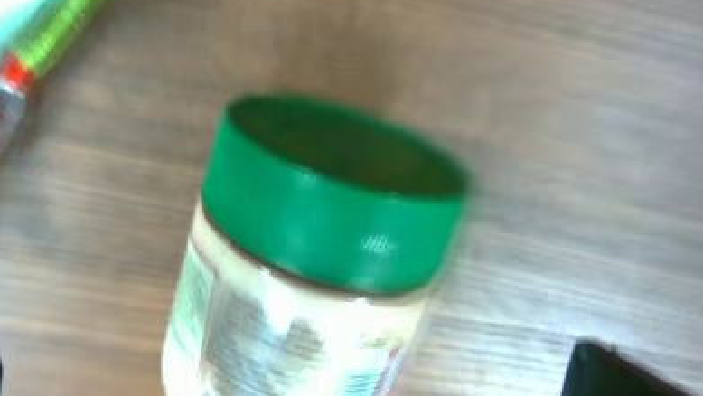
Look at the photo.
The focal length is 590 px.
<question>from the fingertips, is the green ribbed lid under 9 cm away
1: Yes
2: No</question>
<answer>1</answer>
